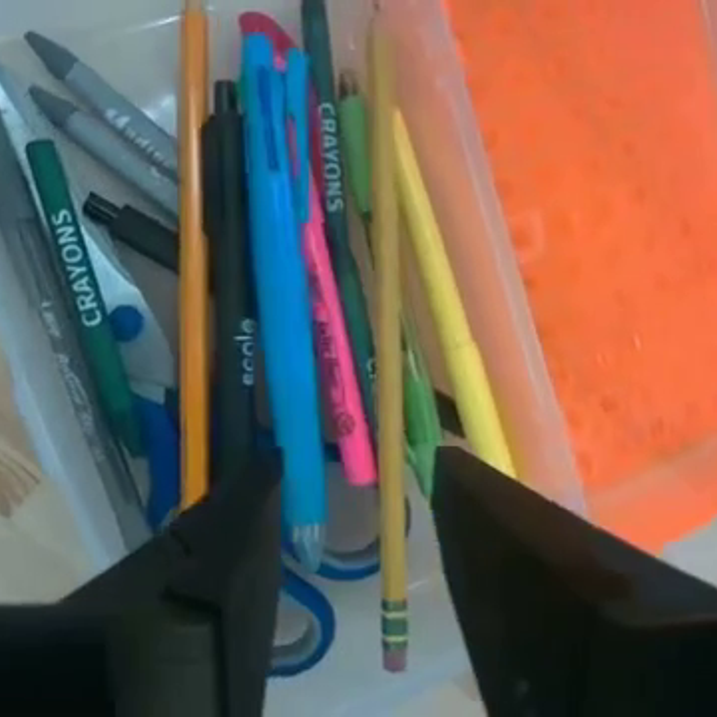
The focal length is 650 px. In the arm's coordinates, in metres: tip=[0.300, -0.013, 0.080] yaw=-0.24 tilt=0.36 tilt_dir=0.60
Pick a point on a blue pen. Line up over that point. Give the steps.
Blue pen: at (285, 309)
Where the gripper would land: (275, 406)
Offset right in the picture ≈ 0.003 m
Offset up in the picture ≈ 0.026 m
Picture right, in the arm's axes = (cos(yaw), sin(yaw)) = (cos(-0.24), sin(-0.24)) = (0.971, -0.238)
Picture up, in the arm's axes = (-sin(yaw), cos(yaw)) = (0.238, 0.971)
Move = offset right · picture right + offset up · picture up = 0.003 · (0.971, -0.238) + 0.026 · (0.238, 0.971) = (0.009, 0.025) m
New position = tip + move = (0.300, -0.013) + (0.009, 0.025) = (0.309, 0.012) m
Length of the move = √(0.009² + 0.025²) = 0.027 m
Already lined up (within 0.02 m)? 0.027 ≥ 0.02, so no
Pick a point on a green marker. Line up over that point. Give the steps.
Green marker: at (86, 301)
Where the gripper would land: (275, 406)
Offset right in the picture ≈ -0.049 m
Offset up in the picture ≈ 0.029 m
Picture right, in the arm's axes = (cos(yaw), sin(yaw)) = (cos(-0.24), sin(-0.24)) = (0.971, -0.238)
Picture up, in the arm's axes = (-sin(yaw), cos(yaw)) = (0.238, 0.971)
Move = offset right · picture right + offset up · picture up = -0.049 · (0.971, -0.238) + 0.029 · (0.238, 0.971) = (-0.041, 0.040) m
New position = tip + move = (0.300, -0.013) + (-0.041, 0.040) = (0.259, 0.027) m
Length of the move = √((-0.041)² + 0.040²) = 0.057 m
Already lined up (within 0.02 m)? 0.057 ≥ 0.02, so no
